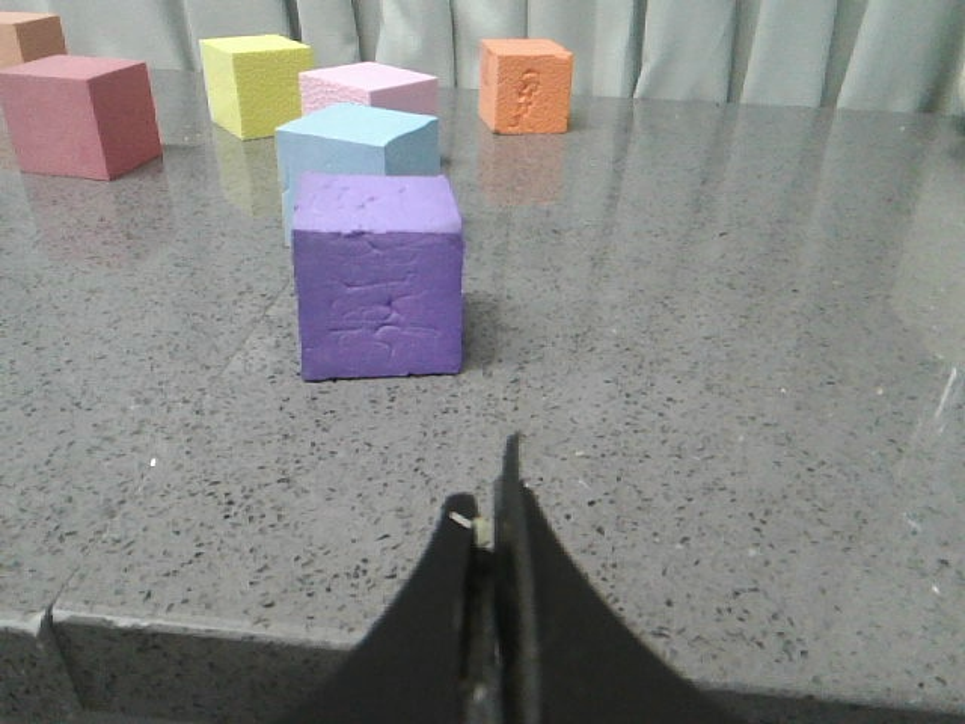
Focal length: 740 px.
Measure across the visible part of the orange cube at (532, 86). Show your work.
Physical size ≈ 7.5 cm
Endpoints: (480, 86), (570, 86)
Apparent size = 570 - 480 = 90 px
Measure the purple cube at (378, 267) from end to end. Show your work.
Physical size ≈ 7.9 cm
Endpoints: (378, 177), (378, 376)
Apparent size = 376 - 177 = 199 px
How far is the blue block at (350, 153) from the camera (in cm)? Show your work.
Physical size ≈ 8.4 cm
Endpoints: (280, 185), (434, 116)
Apparent size = √((434 - 280)² + (185 - 116)²) = 169 px
Distance from the camera = focal length · physical size / apparent size = 740 · 8.4 / 169 = 36.8 cm
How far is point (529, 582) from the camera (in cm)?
8.4
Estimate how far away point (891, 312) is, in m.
0.339
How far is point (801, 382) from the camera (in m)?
0.286
